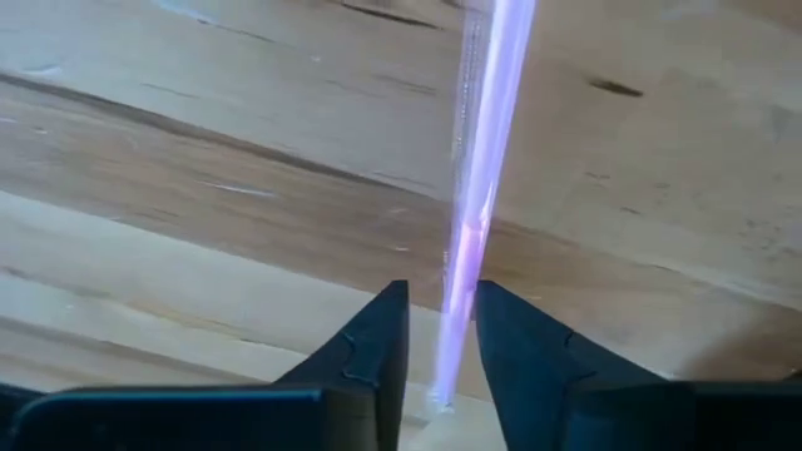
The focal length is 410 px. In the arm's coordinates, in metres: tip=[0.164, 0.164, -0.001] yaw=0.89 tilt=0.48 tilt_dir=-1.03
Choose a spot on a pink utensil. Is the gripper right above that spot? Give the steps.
Pink utensil: pixel (470, 213)
Spot straight below the gripper: (452, 264)
Gap right in the picture ≈ 0.003 m
Gap up in the picture ≈ 0.020 m
Picture right, in the arm's axes = (cos(yaw), sin(yaw)) = (cos(0.89), sin(0.89)) = (0.629, 0.777)
Picture up, in the arm's axes = (-sin(yaw), cos(yaw)) = (-0.777, 0.629)
Move = gap right * picture right + gap up * picture up = 0.003 * (0.629, 0.777) + 0.020 * (-0.777, 0.629) = (-0.014, 0.015) m
Goal = tip + move = (0.164, 0.164) + (-0.014, 0.015) = (0.150, 0.179) m
Distance to move = sqrt((-0.014)^2 + 0.015^2) = 0.021 m
Lined up (within 0.02 m)? 0.021 >= 0.02, so no
